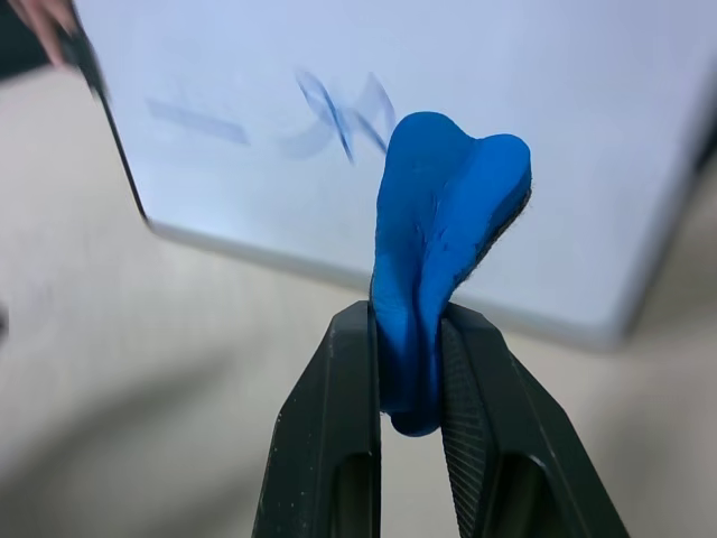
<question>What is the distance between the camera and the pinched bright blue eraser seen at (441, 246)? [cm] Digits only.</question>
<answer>9.3</answer>
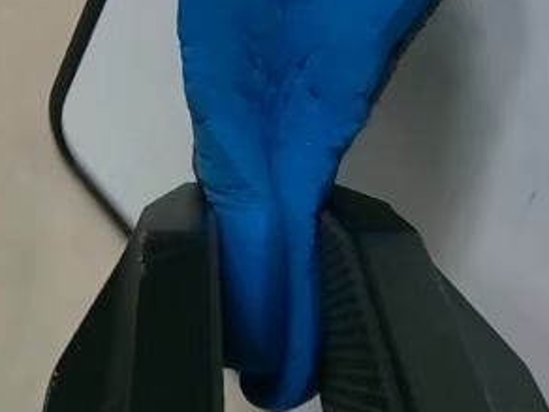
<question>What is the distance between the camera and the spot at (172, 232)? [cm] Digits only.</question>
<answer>8.0</answer>
